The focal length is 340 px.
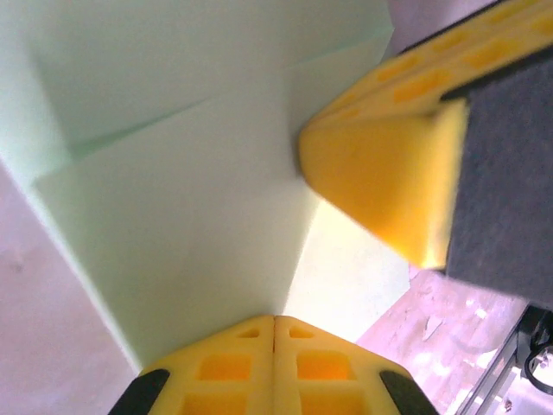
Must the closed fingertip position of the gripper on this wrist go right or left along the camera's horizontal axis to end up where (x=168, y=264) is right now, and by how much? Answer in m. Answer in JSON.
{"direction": "left", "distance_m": 0.022}

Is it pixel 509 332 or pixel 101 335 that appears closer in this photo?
pixel 101 335

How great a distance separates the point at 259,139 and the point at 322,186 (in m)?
0.02

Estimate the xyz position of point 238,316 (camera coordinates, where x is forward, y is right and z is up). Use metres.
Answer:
(0.087, -0.008, -0.027)

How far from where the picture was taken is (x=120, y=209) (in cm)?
6.3

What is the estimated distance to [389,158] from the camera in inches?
2.43

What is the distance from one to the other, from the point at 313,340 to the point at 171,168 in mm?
49

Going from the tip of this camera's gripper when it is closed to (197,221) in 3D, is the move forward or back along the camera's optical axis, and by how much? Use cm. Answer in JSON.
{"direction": "back", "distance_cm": 2.0}

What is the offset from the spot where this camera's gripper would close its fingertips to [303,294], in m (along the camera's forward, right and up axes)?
(0.007, 0.009, 0.009)

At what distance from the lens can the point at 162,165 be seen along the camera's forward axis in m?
0.07

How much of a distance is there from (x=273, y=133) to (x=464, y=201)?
43 millimetres

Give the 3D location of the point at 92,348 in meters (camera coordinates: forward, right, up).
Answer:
(0.066, -0.035, -0.027)

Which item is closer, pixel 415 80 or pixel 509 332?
pixel 415 80

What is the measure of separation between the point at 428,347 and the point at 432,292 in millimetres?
32

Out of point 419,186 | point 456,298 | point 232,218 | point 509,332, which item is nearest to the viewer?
point 419,186

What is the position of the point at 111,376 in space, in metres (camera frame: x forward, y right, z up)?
(0.070, -0.033, -0.034)

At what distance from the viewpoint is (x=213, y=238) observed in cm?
7.7

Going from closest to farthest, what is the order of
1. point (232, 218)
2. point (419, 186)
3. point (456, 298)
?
point (419, 186) < point (232, 218) < point (456, 298)

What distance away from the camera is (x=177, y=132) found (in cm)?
6.7

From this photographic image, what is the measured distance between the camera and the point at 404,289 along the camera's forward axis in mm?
138

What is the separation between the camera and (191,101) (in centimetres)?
6.7

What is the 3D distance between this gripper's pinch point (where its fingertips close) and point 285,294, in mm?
11

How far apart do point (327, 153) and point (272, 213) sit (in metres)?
0.02

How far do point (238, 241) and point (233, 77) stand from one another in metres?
0.04

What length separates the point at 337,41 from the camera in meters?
0.09

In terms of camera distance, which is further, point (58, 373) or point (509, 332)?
point (509, 332)

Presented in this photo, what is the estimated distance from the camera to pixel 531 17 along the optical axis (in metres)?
0.06
